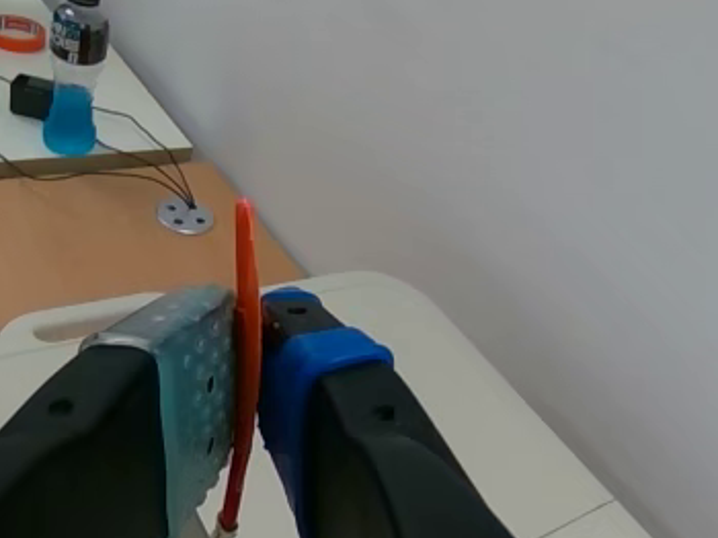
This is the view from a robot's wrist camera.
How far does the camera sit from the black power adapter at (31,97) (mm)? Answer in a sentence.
It's about 1090mm away.
